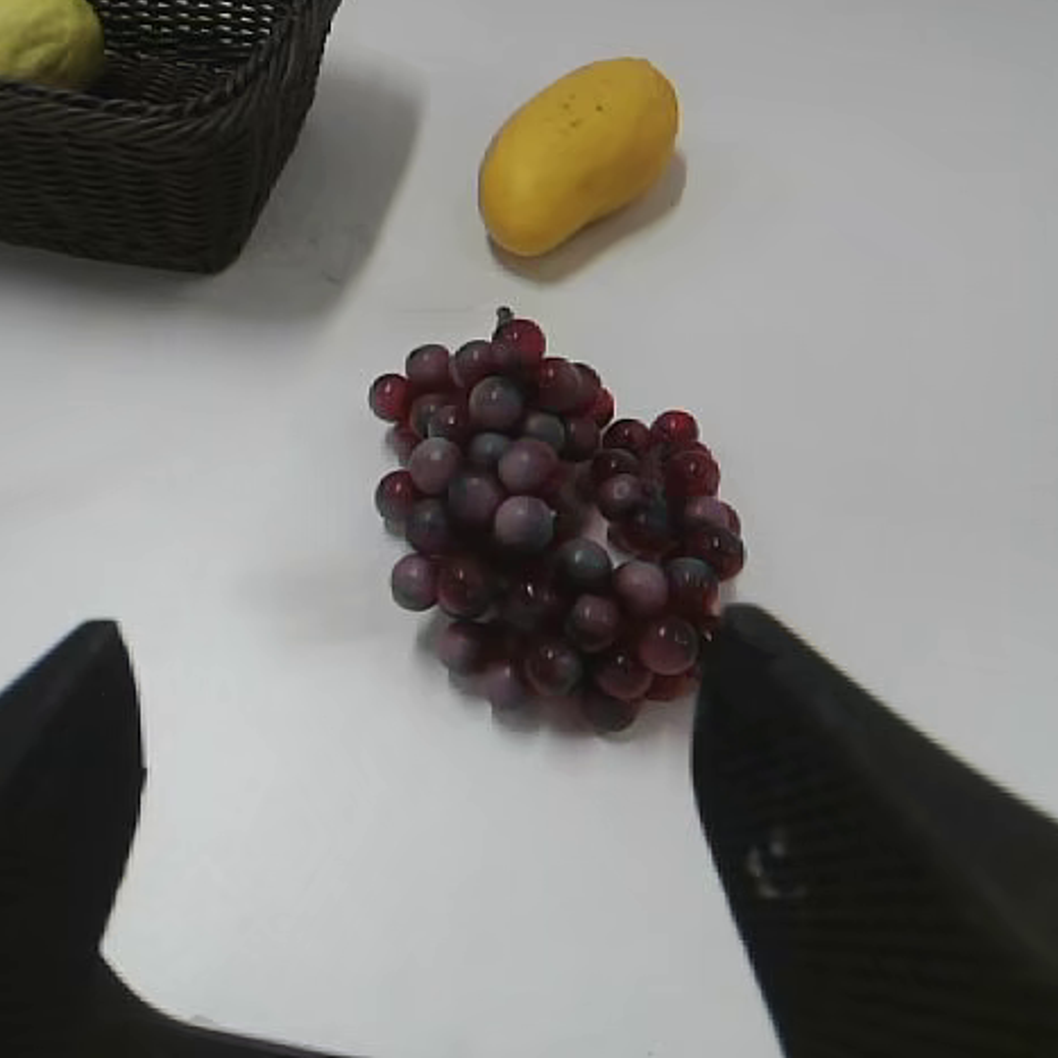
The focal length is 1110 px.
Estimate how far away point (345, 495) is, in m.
0.41
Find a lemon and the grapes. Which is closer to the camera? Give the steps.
Lemon: pixel (14, 26), depth ≈ 49.7 cm
Grapes: pixel (549, 522), depth ≈ 33.2 cm
Depths: 33.2 < 49.7
Closer to the camera: grapes
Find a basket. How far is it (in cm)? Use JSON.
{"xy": [48, 161], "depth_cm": 43.7}
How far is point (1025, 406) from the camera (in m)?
0.41
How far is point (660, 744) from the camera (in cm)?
34.3
